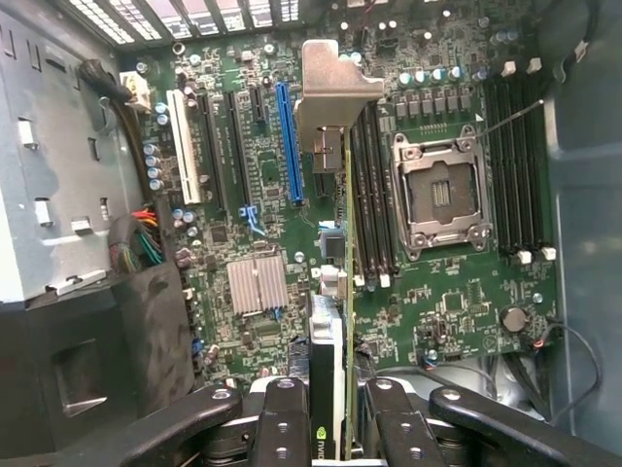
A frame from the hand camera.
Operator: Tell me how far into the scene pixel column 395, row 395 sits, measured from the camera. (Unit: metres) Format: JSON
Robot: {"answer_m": 0.101}
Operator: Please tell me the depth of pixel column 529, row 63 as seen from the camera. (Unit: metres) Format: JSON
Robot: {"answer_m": 0.295}
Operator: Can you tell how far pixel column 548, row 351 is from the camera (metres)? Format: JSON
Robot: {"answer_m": 0.335}
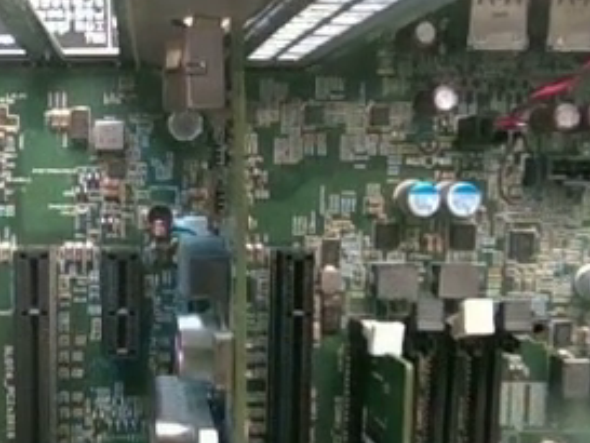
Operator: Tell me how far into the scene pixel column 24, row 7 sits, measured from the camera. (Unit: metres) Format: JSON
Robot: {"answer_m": 0.131}
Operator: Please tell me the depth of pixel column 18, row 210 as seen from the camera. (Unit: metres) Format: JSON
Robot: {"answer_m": 0.196}
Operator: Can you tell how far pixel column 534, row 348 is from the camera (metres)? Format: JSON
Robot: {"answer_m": 0.223}
